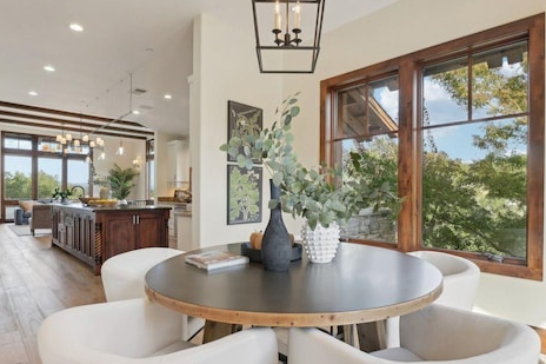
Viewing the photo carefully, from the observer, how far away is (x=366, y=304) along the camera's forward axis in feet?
3.24

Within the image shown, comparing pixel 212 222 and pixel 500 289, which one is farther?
pixel 212 222

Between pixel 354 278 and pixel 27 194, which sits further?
pixel 27 194

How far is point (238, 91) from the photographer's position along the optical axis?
3688 millimetres

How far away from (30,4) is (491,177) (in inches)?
175

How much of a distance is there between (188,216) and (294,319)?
12.8 feet

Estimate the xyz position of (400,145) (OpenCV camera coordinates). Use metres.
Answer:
(1.21, -0.34, 3.07)

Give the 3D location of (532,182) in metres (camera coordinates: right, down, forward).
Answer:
(1.87, 0.00, 2.28)

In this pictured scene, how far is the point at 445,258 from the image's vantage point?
6.21 ft

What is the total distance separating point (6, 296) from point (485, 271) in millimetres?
4665

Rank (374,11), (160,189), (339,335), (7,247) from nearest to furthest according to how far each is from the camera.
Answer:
(339,335) < (374,11) < (7,247) < (160,189)

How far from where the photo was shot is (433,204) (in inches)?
114

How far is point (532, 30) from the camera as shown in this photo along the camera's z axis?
2.33 m

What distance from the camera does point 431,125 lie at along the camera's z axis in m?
2.93

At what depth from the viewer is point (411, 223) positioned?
2.97m

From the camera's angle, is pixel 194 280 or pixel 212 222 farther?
pixel 212 222

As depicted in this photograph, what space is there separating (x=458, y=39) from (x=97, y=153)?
12084 mm

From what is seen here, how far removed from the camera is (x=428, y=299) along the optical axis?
107 centimetres

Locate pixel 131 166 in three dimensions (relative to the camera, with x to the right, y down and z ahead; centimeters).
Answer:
(-538, -54, 1281)

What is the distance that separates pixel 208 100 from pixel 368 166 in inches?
69.6

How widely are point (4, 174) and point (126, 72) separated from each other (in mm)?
9263

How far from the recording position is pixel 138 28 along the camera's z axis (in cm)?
376

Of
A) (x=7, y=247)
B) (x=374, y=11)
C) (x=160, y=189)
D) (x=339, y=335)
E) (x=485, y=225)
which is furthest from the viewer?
(x=160, y=189)
